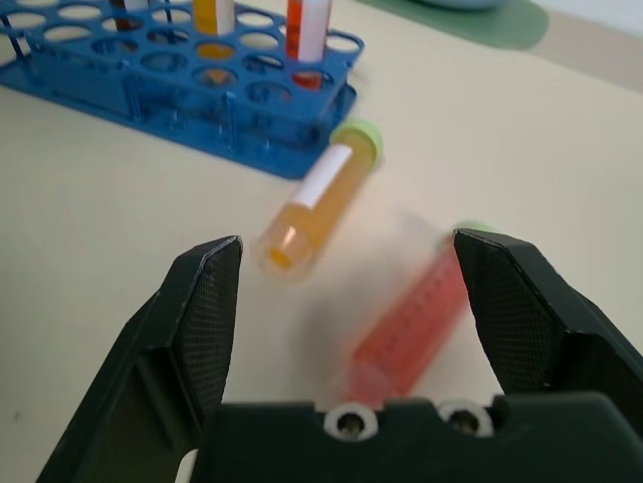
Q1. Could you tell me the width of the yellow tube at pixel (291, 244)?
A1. Close to 28 mm.

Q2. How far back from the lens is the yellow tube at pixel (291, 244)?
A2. 195 mm.

